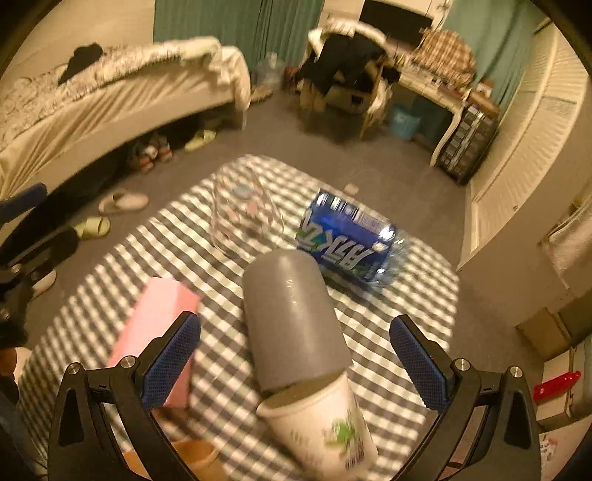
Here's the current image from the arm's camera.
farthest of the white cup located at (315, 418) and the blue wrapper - The blue wrapper
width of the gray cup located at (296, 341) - 2.5 inches
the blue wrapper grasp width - 2.3 inches
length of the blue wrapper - 3.4 inches
